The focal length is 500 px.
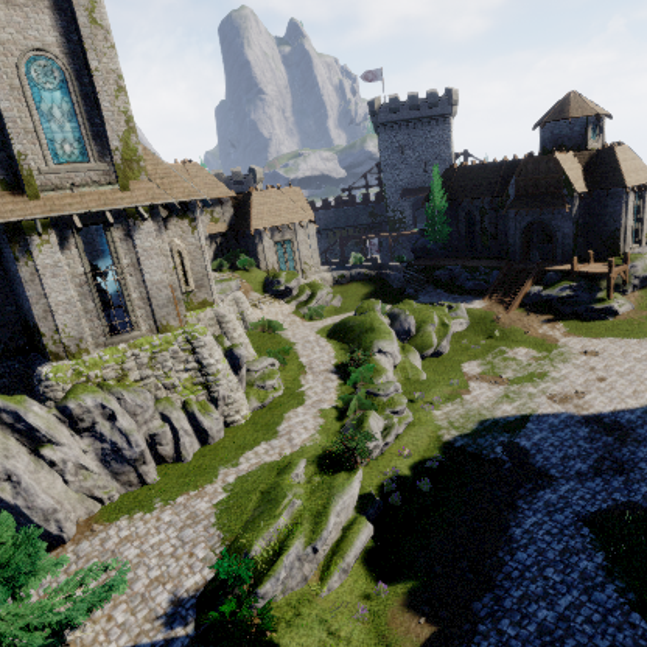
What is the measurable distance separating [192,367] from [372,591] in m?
13.3

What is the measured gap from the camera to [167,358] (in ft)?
77.8

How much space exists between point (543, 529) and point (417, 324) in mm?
21383

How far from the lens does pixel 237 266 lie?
4895cm

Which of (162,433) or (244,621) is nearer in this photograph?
(244,621)

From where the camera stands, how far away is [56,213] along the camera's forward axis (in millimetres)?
20685

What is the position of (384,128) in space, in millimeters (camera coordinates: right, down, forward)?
(8593, -25973, 68947)

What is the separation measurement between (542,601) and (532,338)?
81.7 ft

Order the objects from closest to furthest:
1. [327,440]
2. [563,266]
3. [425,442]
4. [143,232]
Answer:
[327,440], [143,232], [425,442], [563,266]

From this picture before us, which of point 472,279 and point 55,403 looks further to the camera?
point 472,279

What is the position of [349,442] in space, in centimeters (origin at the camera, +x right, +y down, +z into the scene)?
(115, 513, 2089)

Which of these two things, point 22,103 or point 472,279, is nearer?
point 22,103

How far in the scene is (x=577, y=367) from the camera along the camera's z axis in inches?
1201

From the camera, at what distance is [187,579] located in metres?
15.8

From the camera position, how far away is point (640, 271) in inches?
1553

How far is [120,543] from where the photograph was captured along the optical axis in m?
18.1

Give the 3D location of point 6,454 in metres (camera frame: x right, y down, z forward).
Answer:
(-11.10, 4.74, 18.43)

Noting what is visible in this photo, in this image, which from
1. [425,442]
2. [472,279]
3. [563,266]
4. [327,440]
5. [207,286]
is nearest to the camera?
[327,440]

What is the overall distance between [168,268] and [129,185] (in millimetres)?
3736

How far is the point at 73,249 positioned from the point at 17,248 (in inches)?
74.5

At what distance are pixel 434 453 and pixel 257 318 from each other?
20.3 metres

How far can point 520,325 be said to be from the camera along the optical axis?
125ft

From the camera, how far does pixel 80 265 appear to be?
2181cm
